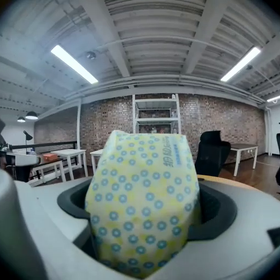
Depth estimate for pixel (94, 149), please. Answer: In camera coordinates, pixel (94, 149) has a depth of 2.56 m.
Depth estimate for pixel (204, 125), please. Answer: From the lens, pixel (204, 125) is about 2.04 m away.
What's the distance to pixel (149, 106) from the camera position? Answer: The depth of pixel (149, 106) is 1.99 m.
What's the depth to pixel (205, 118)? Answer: The range from the camera to pixel (205, 118) is 2.03 m.
